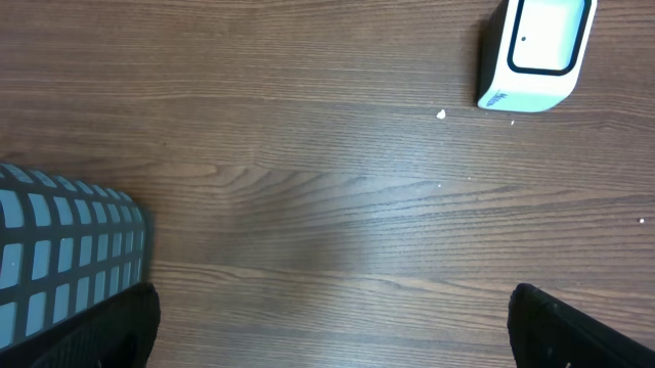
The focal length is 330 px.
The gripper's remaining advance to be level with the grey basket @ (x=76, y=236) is 14 cm.
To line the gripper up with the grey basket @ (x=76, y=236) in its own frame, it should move 20 cm to the left and 8 cm down.
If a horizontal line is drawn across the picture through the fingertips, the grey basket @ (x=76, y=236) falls above it.
